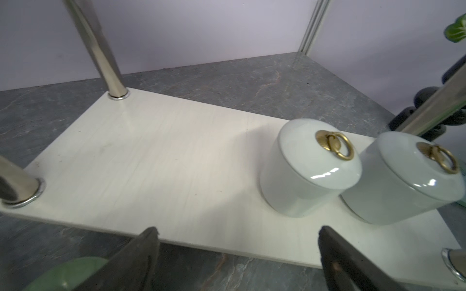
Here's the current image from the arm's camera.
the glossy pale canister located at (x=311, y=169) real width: 0.097 metres
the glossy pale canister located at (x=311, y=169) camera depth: 0.127 metres
